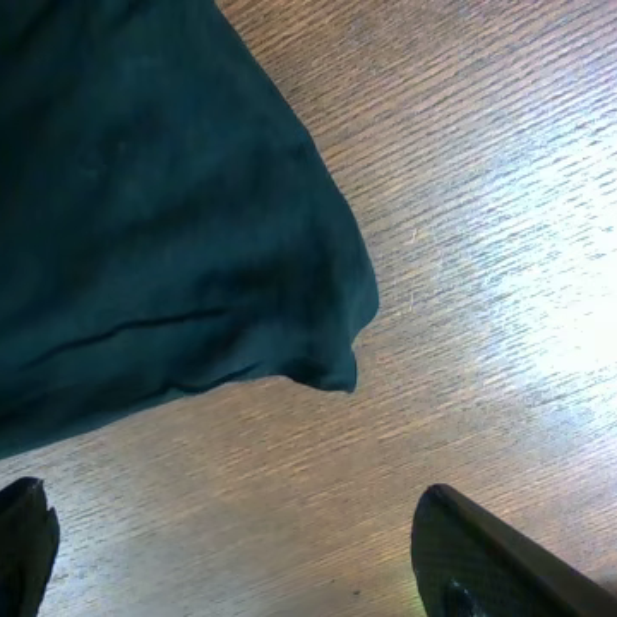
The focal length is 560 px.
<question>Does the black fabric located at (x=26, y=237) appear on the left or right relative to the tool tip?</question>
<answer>left</answer>
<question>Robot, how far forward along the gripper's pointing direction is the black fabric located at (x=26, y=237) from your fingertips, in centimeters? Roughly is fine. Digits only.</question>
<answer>10</answer>
